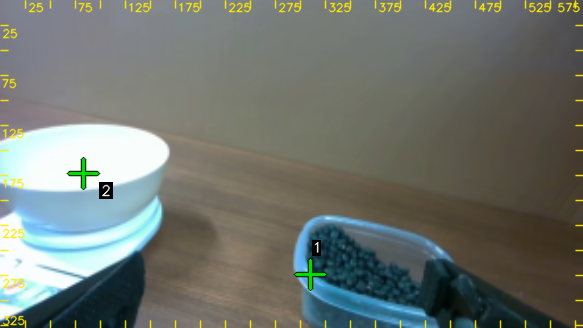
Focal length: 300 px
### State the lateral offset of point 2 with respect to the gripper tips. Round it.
26 centimetres left

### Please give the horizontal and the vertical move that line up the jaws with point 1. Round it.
2 centimetres right, then 12 centimetres down

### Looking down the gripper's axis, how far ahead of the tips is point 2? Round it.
26 centimetres

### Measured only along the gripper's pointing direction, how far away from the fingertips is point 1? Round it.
12 centimetres

